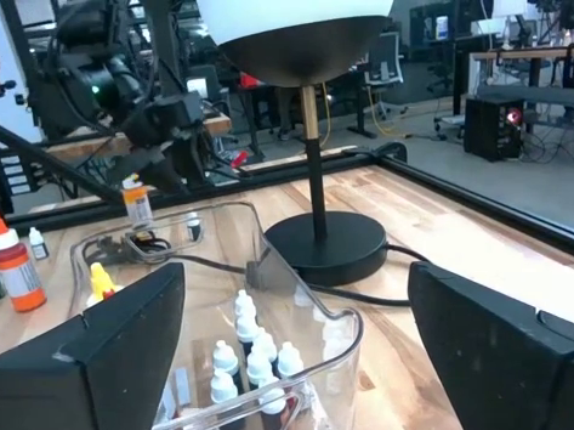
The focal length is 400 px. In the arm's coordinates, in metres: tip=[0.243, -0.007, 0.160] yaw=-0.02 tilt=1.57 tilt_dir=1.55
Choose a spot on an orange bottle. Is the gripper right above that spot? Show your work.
Orange bottle: at (10, 255)
Spot straight below the gripper: below the picture
Error right in the picture ≈ -0.321 m
Error up in the picture ≈ 0.300 m
Picture right, in the arm's axes = (cos(yaw), sin(yaw)) = (cos(-0.02), sin(-0.02)) = (1.000, -0.020)
Picture up, in the arm's axes = (-sin(yaw), cos(yaw)) = (0.020, 1.000)
Move = error right · picture right + error up · picture up = -0.321 · (1.000, -0.020) + 0.300 · (0.020, 1.000) = (-0.315, 0.306) m
New position = tip + move = (0.243, -0.007) + (-0.315, 0.306) = (-0.072, 0.299) m
Length of the move = √((-0.315)² + 0.306²) = 0.439 m
Lined up (within 0.02 m)? 0.439 ≥ 0.02, so no
